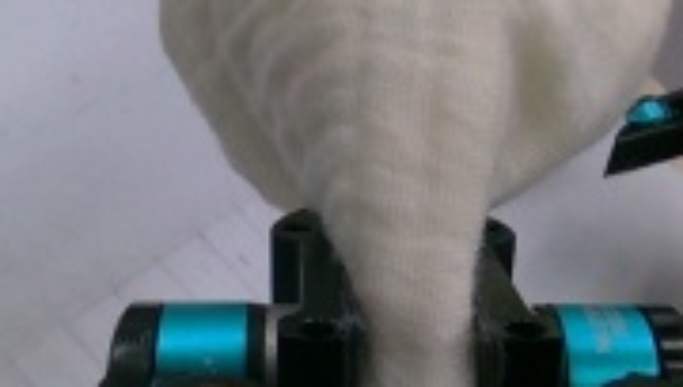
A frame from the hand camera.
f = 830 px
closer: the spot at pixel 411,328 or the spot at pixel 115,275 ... the spot at pixel 411,328
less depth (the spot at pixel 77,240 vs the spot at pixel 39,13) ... the spot at pixel 77,240
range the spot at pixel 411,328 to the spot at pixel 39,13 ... 25.3 centimetres
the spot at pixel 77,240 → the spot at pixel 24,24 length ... 9.0 centimetres
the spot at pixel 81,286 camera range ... 24.4 centimetres
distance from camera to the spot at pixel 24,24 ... 29.1 centimetres
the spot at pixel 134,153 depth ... 28.3 centimetres
